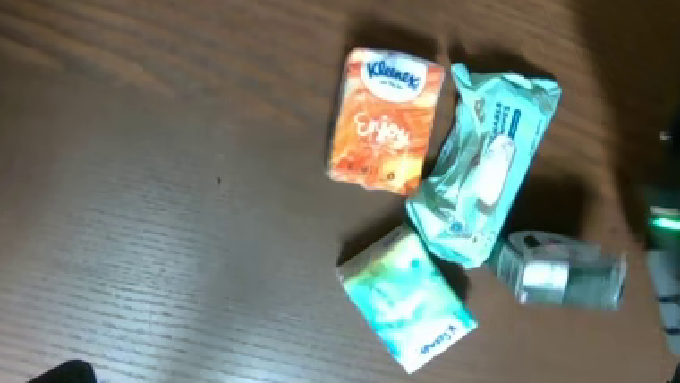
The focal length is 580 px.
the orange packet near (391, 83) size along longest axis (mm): 75
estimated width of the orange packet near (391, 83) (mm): 52
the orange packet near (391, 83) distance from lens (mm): 313
